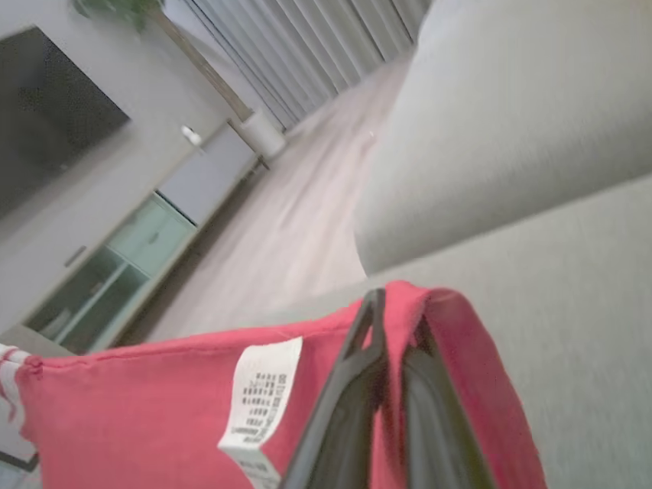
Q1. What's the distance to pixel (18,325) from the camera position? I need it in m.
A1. It's 1.786 m away.

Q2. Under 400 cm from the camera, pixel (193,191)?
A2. Yes.

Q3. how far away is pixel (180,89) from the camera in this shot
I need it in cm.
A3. Somewhere near 335.7 cm.

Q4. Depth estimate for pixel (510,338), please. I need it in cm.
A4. Depth: 23.2 cm.

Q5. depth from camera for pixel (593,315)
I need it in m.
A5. It's 0.204 m away.

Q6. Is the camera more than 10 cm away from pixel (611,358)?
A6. Yes.

